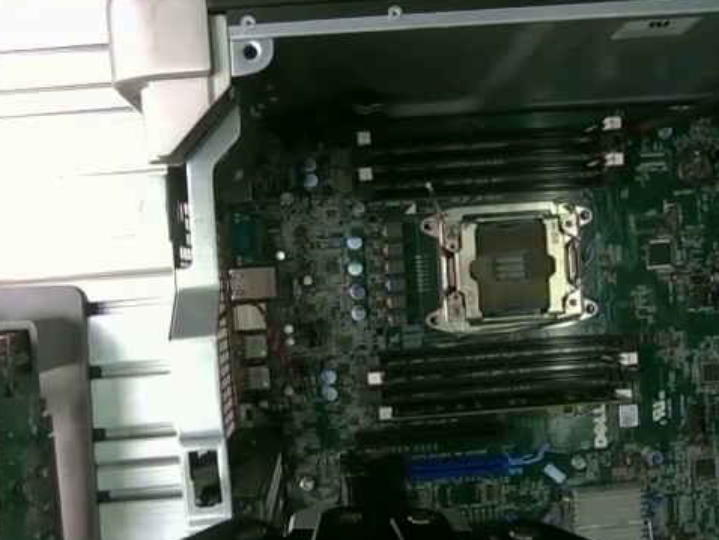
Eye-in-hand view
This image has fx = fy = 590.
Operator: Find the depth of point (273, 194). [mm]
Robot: around 349 millimeters
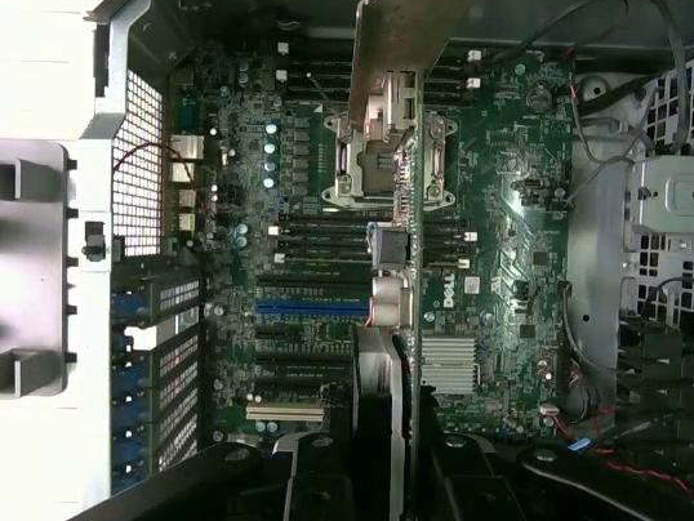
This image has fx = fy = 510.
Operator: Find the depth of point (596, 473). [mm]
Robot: around 97 millimeters
